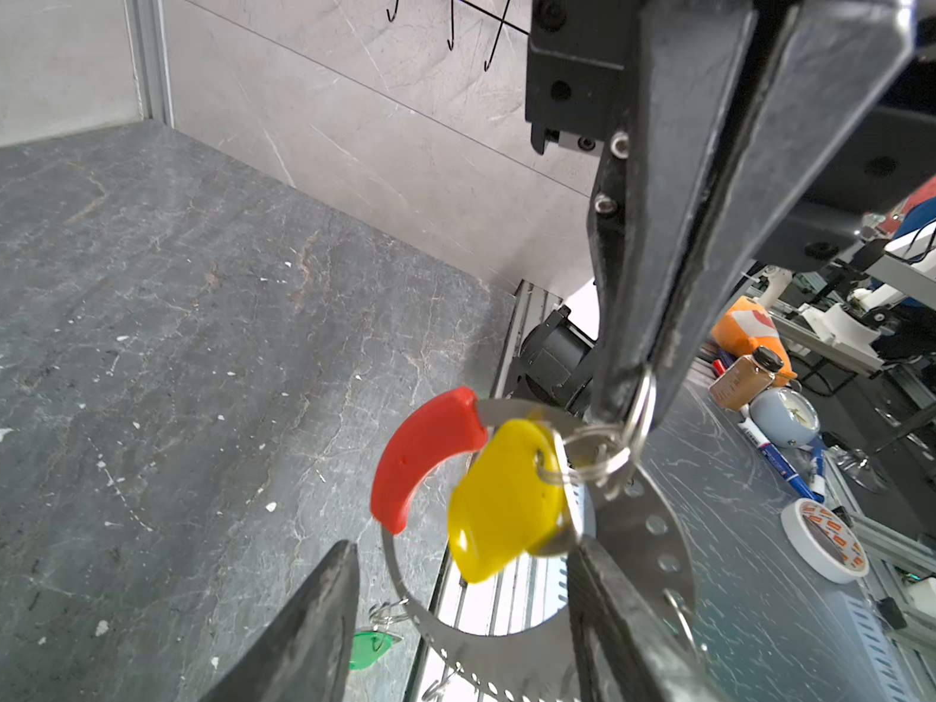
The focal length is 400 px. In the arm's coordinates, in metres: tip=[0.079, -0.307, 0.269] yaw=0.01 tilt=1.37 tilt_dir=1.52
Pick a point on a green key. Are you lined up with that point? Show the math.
Green key: at (374, 646)
Spot straight below the gripper: (458, 570)
Offset right in the picture: about 0.015 m, after correcting for the viewing angle (in raw pixels, the point is left of the landing spot)
Offset up in the picture: about 0.055 m, after correcting for the viewing angle (in raw pixels, the point is below the landing spot)
Picture right, in the arm's axes = (cos(yaw), sin(yaw)) = (cos(0.01), sin(0.01)) = (1.000, 0.010)
Picture up, in the arm's axes = (-sin(yaw), cos(yaw)) = (-0.010, 1.000)
Move = offset right * picture right + offset up * picture up = 0.015 * (1.000, 0.010) + 0.055 * (-0.010, 1.000) = (0.014, 0.055) m
Target = tip + move = (0.079, -0.307) + (0.014, 0.055) = (0.093, -0.252) m
Length of the move = sqrt(0.014^2 + 0.055^2) = 0.057 m
Lined up (within 0.02 m)? 0.057 >= 0.02, so no
